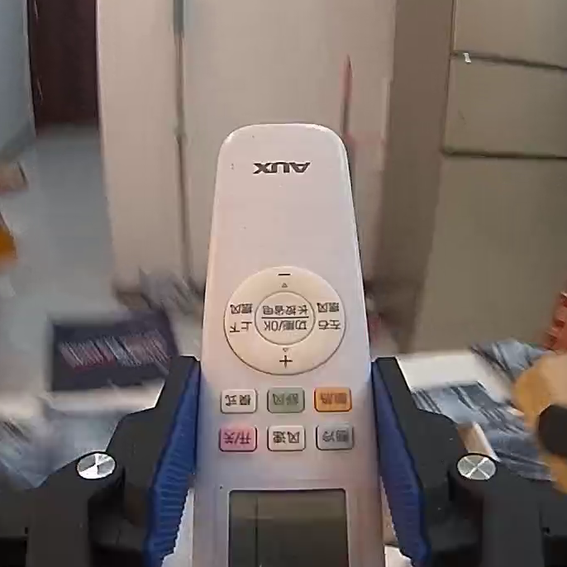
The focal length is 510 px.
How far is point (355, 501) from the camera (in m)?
0.097
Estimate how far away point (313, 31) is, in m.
1.518
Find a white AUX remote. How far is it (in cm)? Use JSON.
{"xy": [288, 511], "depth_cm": 9.5}
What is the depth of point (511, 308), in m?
1.482
